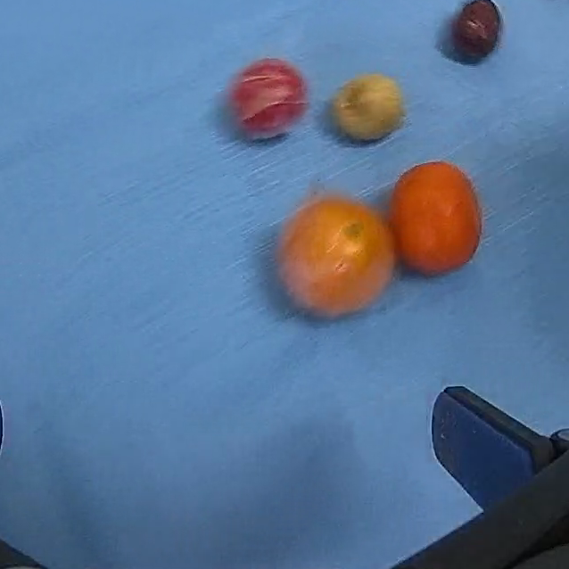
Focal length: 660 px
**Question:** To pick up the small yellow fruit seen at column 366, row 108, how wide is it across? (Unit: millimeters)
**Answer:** Something like 28 millimeters.

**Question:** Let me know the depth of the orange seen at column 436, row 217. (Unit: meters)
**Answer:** The depth is 0.212 meters.

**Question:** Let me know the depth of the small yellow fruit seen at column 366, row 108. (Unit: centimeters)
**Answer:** Somewhere near 24.4 centimeters.

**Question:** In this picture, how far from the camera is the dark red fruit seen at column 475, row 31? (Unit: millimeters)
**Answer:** Roughly 257 millimeters from the viewpoint.

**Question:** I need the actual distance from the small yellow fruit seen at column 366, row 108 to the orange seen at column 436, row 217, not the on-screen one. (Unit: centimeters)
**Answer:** Approximately 5.5 centimeters.

